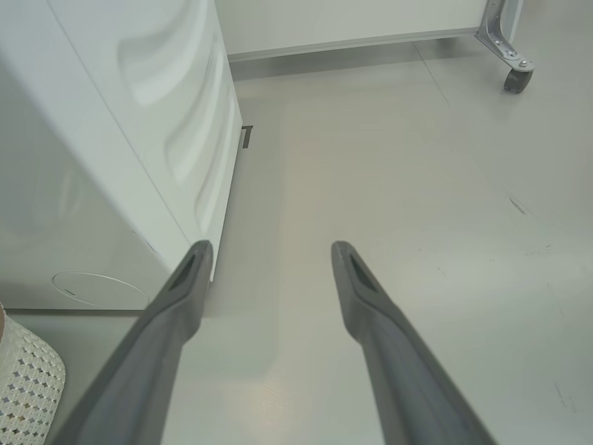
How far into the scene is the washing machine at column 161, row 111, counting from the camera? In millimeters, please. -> Maybe 313 mm.
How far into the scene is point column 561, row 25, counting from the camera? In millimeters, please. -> Maybe 1033 mm.
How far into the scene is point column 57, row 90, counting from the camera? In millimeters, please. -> Maybe 172 mm.
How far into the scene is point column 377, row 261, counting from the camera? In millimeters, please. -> Maybe 472 mm.
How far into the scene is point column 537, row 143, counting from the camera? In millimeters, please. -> Maybe 638 mm.
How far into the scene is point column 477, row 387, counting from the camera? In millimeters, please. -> Maybe 345 mm.
